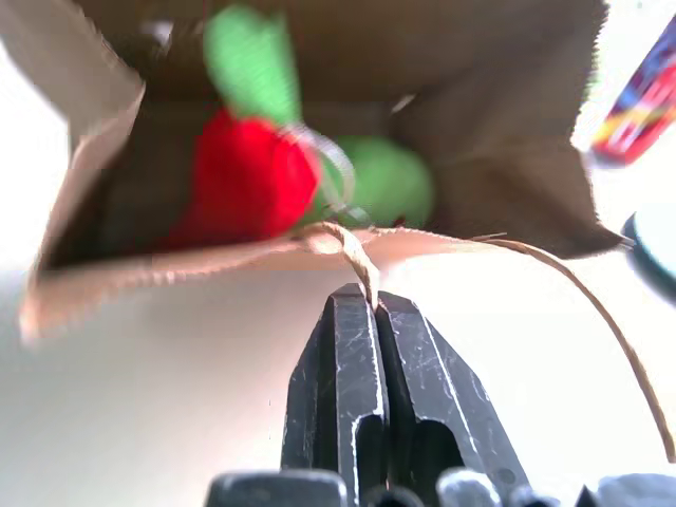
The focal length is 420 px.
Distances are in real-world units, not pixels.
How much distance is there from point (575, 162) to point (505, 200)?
0.040m

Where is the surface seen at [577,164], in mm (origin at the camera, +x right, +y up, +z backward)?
(98, 35, -165)

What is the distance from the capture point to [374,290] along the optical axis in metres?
0.091

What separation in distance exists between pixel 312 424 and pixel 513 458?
0.092ft

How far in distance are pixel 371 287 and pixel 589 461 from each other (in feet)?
0.556

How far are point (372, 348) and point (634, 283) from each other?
0.882 ft

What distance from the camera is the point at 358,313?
0.076m

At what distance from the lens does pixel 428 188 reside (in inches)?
9.54

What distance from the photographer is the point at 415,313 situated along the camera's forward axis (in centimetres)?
7.8

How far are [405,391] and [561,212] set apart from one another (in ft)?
0.478

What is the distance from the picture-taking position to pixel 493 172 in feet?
0.668

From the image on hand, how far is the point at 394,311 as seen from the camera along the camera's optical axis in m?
0.078

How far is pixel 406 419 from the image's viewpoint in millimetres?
60

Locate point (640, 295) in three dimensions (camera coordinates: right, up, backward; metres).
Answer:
(0.193, -0.027, -0.257)

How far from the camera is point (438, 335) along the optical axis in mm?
72

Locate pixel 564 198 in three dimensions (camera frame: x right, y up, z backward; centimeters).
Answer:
(9.5, 2.2, -17.0)

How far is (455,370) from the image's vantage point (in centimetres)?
6.6
